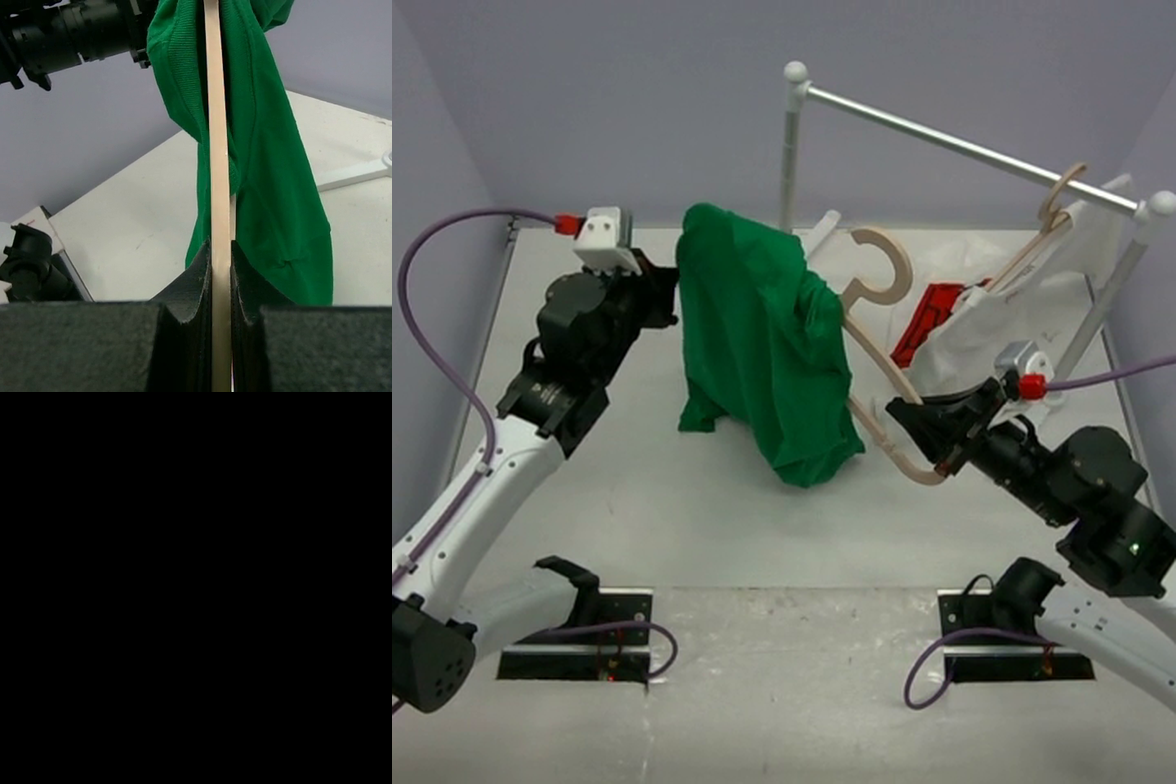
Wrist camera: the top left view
Tell me whether the surface at (172, 188) is closer to the camera than the surface at (370, 272). True or false? -> False.
Estimate depth: the surface at (340, 116). Reply in plain English. -> The surface at (340, 116) sits 73.6 centimetres from the camera.
Need depth of the surface at (156, 142) from the camera. Reply in plain English. -> The depth of the surface at (156, 142) is 93.0 centimetres.
Is it the surface at (208, 39) or the surface at (329, 104) that's closer to the camera? Reply in plain English. -> Of the surface at (329, 104) and the surface at (208, 39), the one nearer the lens is the surface at (208, 39).
Estimate the camera's range to the surface at (182, 149). Reply in plain English. -> Along the camera's viewing axis, the surface at (182, 149) is 83.1 centimetres out.
